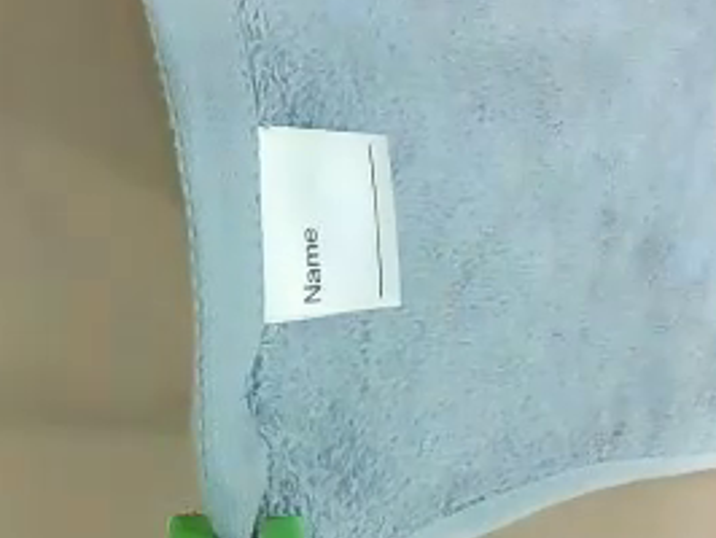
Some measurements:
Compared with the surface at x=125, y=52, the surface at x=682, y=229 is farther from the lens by 4 centimeters.
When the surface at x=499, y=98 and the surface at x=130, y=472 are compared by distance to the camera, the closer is the surface at x=499, y=98.
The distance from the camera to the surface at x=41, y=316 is 23 centimeters.
